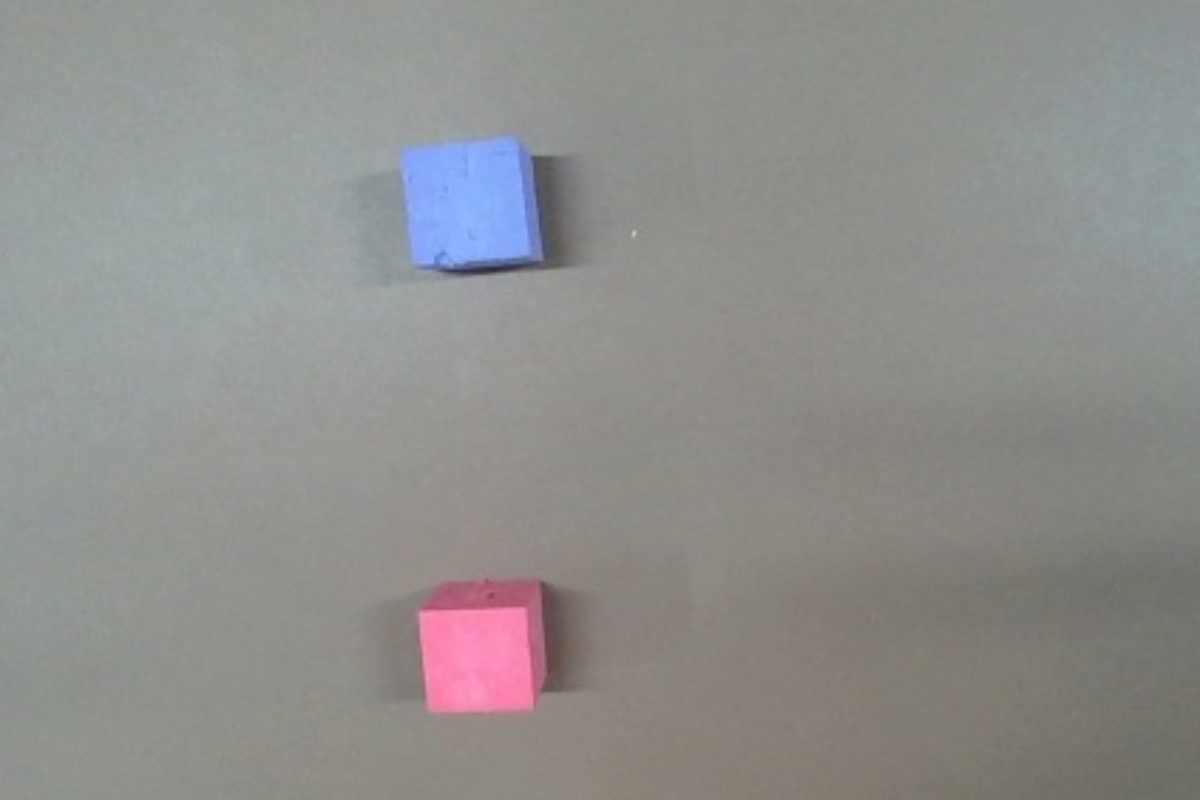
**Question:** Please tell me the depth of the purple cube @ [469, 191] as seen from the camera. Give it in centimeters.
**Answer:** In this image, the depth of the purple cube @ [469, 191] is roughly 55.5 cm.

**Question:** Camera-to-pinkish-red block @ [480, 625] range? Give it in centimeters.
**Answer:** As far as I can tell, the pinkish-red block @ [480, 625] is 60.0 cm from the camera.

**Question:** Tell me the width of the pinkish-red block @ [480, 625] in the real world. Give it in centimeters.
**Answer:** Measured across, the pinkish-red block @ [480, 625] comes to 6.7 cm.

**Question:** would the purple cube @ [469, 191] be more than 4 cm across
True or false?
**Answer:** true

